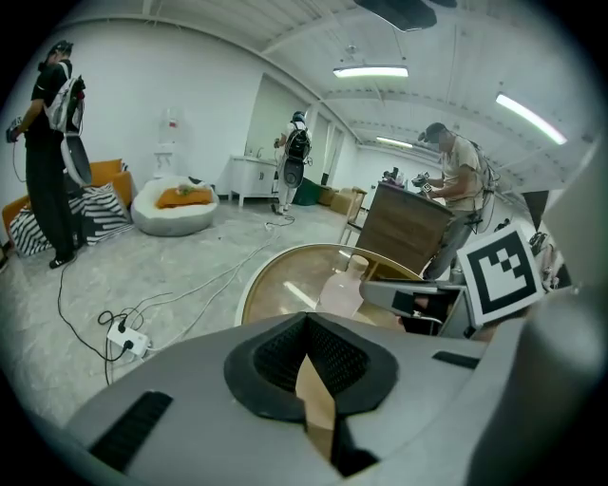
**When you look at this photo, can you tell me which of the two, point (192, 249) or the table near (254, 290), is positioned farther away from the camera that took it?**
point (192, 249)

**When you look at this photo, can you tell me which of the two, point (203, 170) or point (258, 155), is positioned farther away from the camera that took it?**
point (258, 155)

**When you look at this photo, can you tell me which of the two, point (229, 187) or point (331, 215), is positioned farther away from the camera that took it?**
point (331, 215)

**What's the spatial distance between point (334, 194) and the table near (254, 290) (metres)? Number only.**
3.7

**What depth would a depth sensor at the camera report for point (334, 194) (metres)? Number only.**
3.6

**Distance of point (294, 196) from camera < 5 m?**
yep

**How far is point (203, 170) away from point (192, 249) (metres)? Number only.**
1.6

